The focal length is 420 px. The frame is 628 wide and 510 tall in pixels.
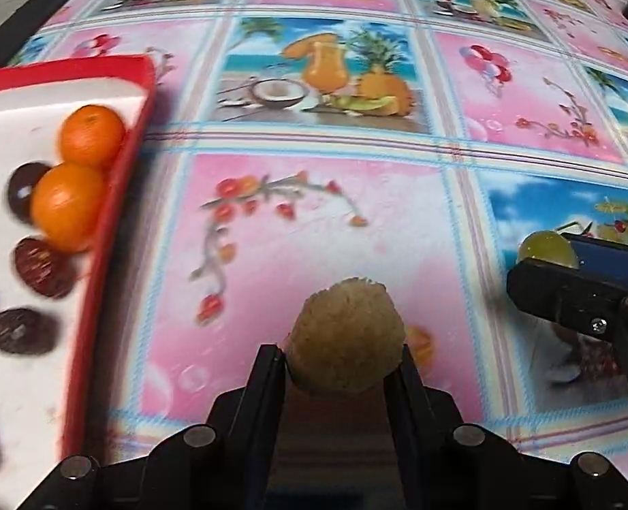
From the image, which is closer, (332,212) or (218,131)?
(332,212)

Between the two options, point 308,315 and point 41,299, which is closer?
point 308,315

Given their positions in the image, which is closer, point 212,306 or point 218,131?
point 212,306

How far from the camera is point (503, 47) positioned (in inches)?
11.25

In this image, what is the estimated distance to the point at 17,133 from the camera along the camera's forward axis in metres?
0.195

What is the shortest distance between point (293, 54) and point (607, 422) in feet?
0.895

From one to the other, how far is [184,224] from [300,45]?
16.1cm

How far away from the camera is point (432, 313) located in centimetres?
16.1

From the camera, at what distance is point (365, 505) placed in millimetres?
121

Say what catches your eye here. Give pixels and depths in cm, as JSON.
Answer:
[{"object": "tan rough fruit", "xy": [345, 335], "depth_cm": 9.9}, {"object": "grape", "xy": [546, 248], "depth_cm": 13.5}, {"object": "red tray", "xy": [99, 279], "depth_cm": 13.6}]

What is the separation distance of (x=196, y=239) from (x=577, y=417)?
176 mm

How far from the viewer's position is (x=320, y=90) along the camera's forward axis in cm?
23.4

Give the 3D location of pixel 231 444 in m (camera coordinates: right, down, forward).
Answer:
(-0.017, 0.039, 0.080)

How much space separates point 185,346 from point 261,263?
4.6 cm

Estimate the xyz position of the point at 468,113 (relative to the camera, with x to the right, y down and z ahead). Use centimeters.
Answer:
(9.3, -8.6, 23.2)

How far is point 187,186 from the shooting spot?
189mm

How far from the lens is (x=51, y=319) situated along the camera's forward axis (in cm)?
14.3

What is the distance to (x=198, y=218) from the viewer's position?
0.590 ft
